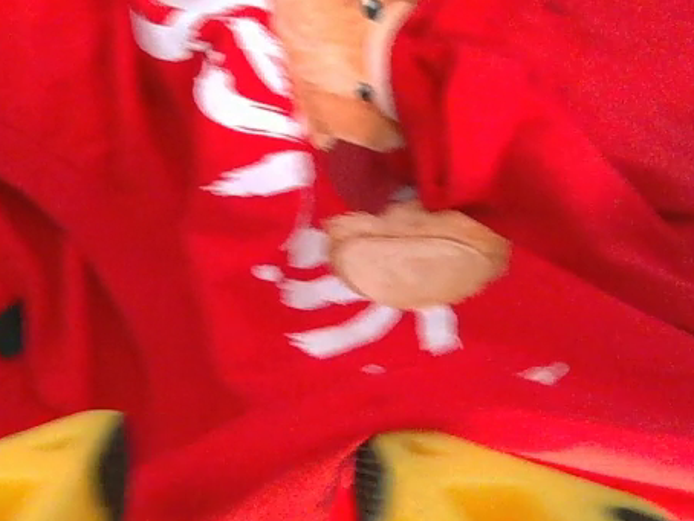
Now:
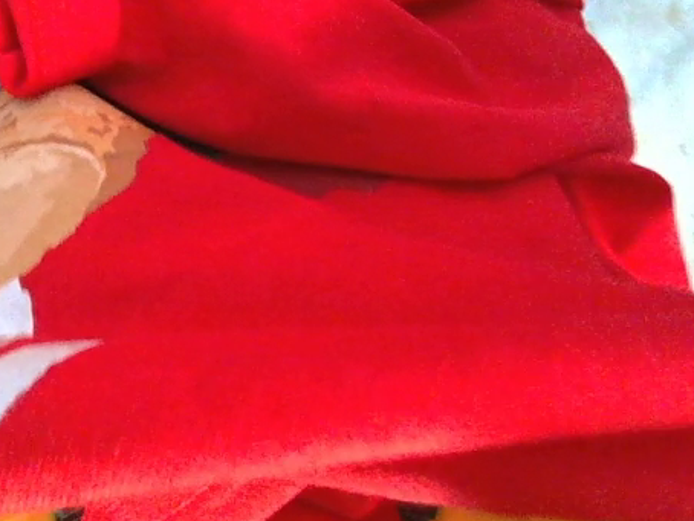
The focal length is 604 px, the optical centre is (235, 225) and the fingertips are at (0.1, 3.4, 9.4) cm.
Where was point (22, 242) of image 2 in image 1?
[442, 288]
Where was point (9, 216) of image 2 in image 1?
[428, 273]
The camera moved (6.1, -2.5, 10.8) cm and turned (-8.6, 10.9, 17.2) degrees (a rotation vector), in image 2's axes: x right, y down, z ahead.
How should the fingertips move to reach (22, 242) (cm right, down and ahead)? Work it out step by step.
Same point in image 1: (442, 288)
Lens distortion: small
With the camera's turn undone = (442, 288) rotated by (8.6, -10.9, -17.2) degrees = (317, 153)
Disparity in x = 317 − 22 = 295 px
Pixels from centre = 317 − 235 = 82 px
Depth = (focal length × move right − pixels from centre × move ahead) ÷ disparity = (604 × 6.1 − 82 × 10.8) ÷ 295 = (3684.4 − 885.6) ÷ 295 = 2798.8 ÷ 295 = 9.5 cm
Right of the camera = (x − centre x) × depth ÷ focal length = (22 − 235) × 9.5 ÷ 604 = -3.4 cm
Down from the camera = (y − centre y) × depth ÷ focal length = (242 − 225) × 9.5 ÷ 604 = 0.3 cm
Offset = (right, down, depth) − fingertips = (-3.4, 0.3, 9.5) − (0.1, 3.4, 9.4) = (-3.5, -3.1, 0.1) cm
Would the fingertips close on that exact spot? no
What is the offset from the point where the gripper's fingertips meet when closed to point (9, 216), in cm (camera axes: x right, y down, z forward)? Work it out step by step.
Same point in image 1: (428, 273)
Lens distortion: small
With the camera's turn undone = (428, 273) rotated by (8.6, -10.9, -17.2) degrees = (301, 143)
Disparity in x = 301 − 9 = 292 px
Pixels from centre = 301 − 235 = 66 px
Depth = (focal length × move right − pixels from centre × move ahead) ÷ disparity = (604 × 6.1 − 66 × 10.8) ÷ 292 = (3684.4 − 712.8) ÷ 292 = 2971.6 ÷ 292 = 10.2 cm
Right of the camera = (x − centre x) × depth ÷ focal length = (9 − 235) × 10.2 ÷ 604 = -3.8 cm
Down from the camera = (y − centre y) × depth ÷ focal length = (216 − 225) × 10.2 ÷ 604 = -0.2 cm
Offset = (right, down, depth) − fingertips = (-3.8, -0.2, 10.2) − (0.1, 3.4, 9.4) = (-3.9, -3.6, 0.8) cm
Would the fingertips close on that exact spot? no
